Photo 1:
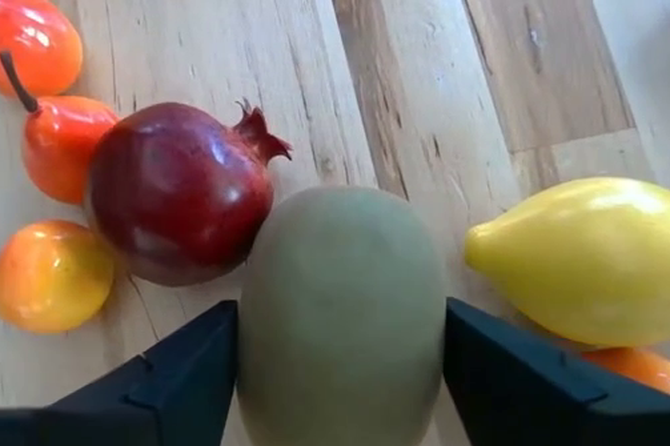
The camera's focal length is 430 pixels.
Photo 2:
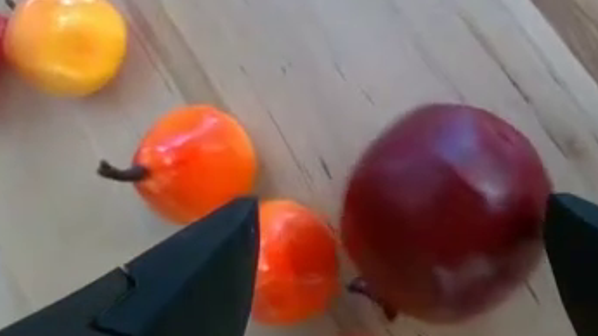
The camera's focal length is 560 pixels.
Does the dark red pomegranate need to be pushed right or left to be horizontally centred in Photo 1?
Right
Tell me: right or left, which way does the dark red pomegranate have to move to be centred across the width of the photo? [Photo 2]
Left
